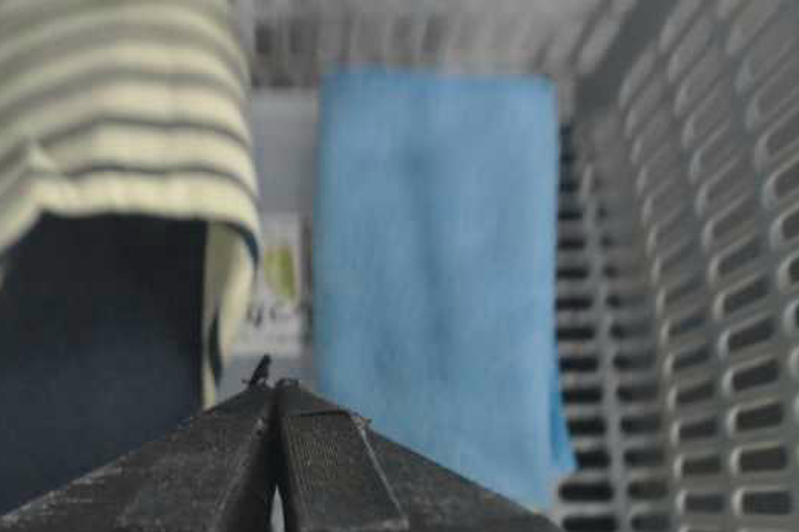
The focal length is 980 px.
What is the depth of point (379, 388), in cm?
32.6
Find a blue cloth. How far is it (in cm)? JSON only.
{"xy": [433, 253], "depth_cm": 34.2}
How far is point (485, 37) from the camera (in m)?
0.427
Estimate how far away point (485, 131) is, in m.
0.357
